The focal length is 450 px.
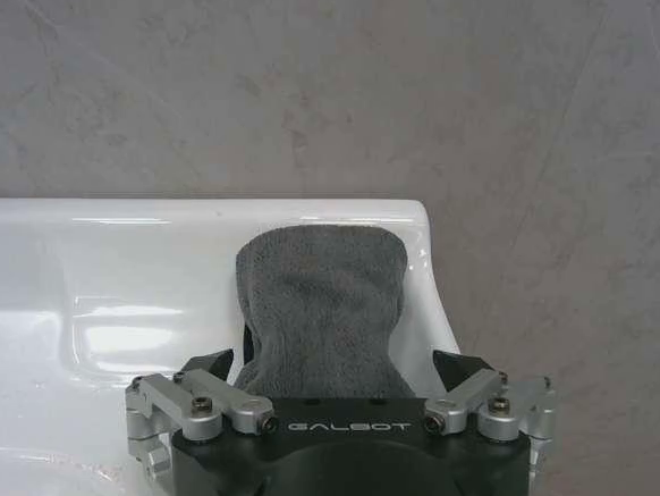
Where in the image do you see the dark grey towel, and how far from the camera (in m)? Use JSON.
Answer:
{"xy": [324, 305], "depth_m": 0.201}

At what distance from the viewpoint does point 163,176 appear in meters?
0.253

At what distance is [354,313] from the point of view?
0.659 feet

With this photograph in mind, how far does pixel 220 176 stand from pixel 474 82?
0.151m

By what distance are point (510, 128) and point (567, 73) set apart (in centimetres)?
3.9

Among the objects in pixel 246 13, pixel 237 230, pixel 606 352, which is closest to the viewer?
pixel 246 13

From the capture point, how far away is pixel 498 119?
256 mm

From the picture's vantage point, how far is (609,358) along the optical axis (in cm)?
40.4

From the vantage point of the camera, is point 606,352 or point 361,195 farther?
point 606,352

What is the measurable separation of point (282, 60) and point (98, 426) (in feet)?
0.671

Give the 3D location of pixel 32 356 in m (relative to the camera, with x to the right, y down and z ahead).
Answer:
(-0.168, 0.062, 0.239)

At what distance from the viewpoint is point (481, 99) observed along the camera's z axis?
0.247 m

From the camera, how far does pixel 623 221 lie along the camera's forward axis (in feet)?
1.021

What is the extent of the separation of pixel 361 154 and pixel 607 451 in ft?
1.632

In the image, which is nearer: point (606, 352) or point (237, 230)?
point (237, 230)

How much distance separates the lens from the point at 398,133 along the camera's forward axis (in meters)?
0.254

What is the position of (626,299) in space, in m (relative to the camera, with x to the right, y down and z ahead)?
(0.238, 0.041, 0.360)

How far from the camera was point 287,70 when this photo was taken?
22.6cm
